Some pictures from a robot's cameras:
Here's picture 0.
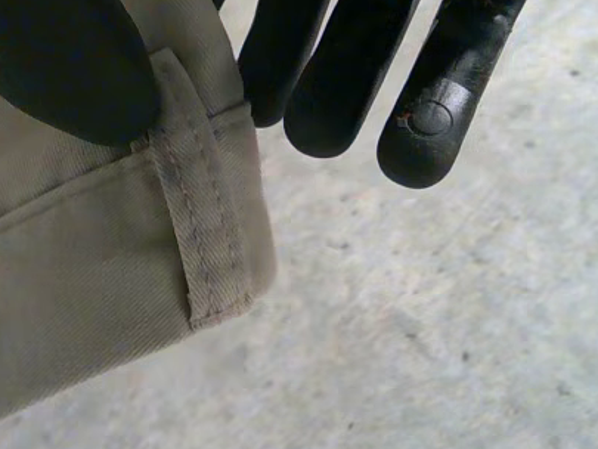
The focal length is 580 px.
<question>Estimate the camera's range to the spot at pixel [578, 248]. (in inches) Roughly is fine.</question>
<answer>Close to 28 in.</answer>
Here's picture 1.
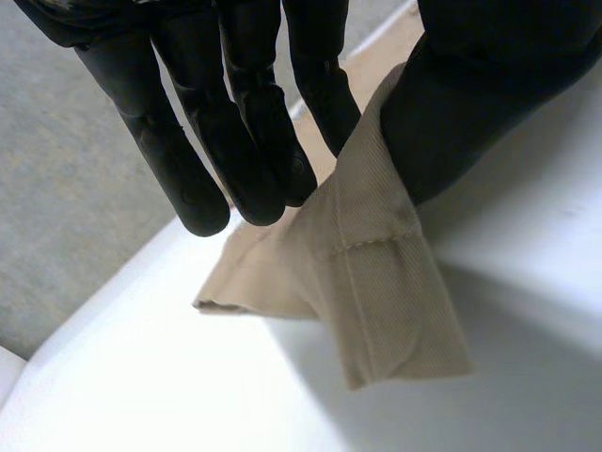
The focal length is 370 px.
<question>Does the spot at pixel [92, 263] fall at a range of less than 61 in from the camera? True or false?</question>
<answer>True</answer>
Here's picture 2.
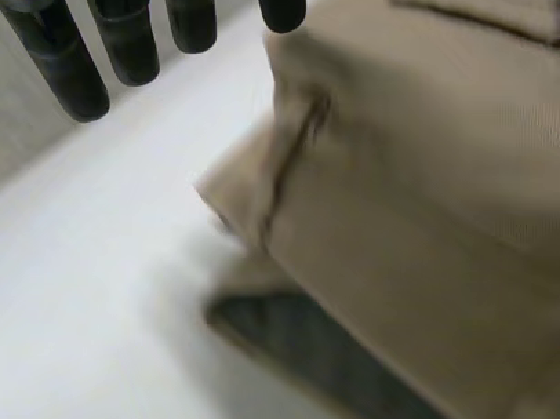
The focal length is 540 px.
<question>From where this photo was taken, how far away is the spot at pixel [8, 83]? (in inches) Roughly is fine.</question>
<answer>Around 23 in.</answer>
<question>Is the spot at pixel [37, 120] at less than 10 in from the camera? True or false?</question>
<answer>False</answer>
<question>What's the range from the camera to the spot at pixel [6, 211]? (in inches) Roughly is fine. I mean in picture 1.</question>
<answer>About 22 in.</answer>
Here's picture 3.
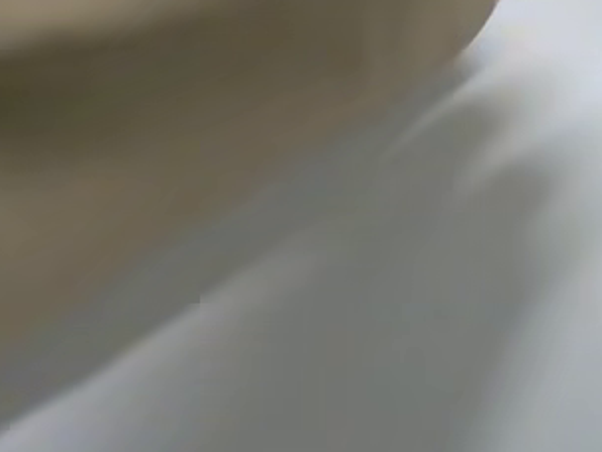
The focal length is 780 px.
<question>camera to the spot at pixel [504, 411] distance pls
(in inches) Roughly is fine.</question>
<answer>Depth: 10 in.</answer>
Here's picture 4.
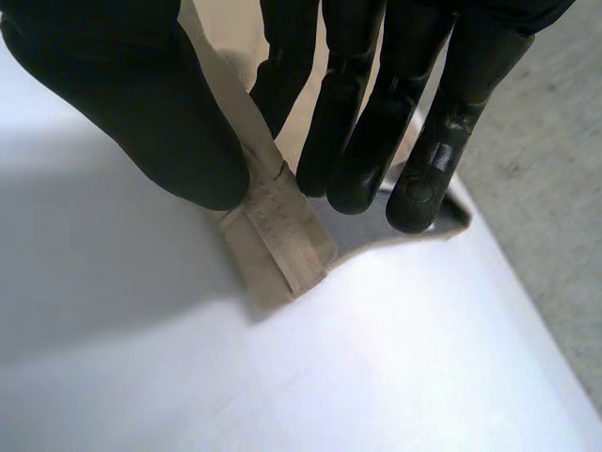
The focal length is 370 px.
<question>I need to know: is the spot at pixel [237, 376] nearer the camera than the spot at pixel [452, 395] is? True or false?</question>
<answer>True</answer>
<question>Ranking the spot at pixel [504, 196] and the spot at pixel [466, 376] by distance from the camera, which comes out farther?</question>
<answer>That would be the spot at pixel [504, 196].</answer>
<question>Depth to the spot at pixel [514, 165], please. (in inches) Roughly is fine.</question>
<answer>Looks like 22 in.</answer>
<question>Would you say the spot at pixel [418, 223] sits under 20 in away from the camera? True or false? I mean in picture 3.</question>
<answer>True</answer>
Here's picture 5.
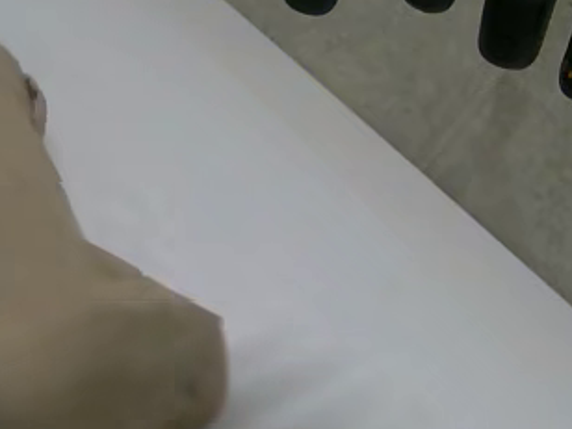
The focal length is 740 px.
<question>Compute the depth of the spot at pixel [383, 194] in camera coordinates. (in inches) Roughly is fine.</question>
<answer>It's about 24 in away.</answer>
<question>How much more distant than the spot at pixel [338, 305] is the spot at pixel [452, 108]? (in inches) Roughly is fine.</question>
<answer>About 11 in further away.</answer>
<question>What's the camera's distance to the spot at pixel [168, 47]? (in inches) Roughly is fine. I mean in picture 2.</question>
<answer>About 26 in.</answer>
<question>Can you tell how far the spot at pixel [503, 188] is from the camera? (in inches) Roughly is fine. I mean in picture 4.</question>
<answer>22 in, roughly.</answer>
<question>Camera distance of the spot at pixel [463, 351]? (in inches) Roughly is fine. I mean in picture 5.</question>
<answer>Depth: 18 in.</answer>
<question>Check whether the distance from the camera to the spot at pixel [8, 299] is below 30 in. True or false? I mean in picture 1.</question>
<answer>True</answer>
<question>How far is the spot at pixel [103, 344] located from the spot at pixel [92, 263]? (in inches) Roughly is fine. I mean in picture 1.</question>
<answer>Around 10 in.</answer>
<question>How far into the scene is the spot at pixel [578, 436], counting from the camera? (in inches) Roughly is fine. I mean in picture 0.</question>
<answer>Roughly 26 in.</answer>
